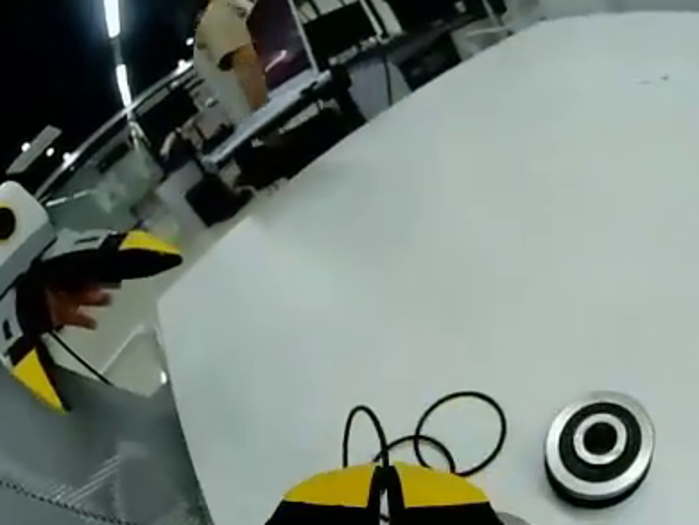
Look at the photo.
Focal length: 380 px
Which has the larger depth value, the point at 246,472 or the point at 524,33? Use a full sentence.
=> Between the point at 246,472 and the point at 524,33, the greater distance from the camera belongs to the point at 524,33.
The point at 576,249 is further than the point at 592,522 by how much? Round it. Use a full sentence.
=> The front-to-back separation from the point at 592,522 back to the point at 576,249 is 11 cm.
distance from camera to the point at 472,473? Round it. Tell me briefly.
=> The depth of the point at 472,473 is 14 cm.
I need to know if the point at 359,359 is closer than 29 cm to the camera.
=> yes
depth from camera for the point at 491,346
Round it. Use a full sentence.
=> The point at 491,346 lies at roughly 18 cm from the camera.
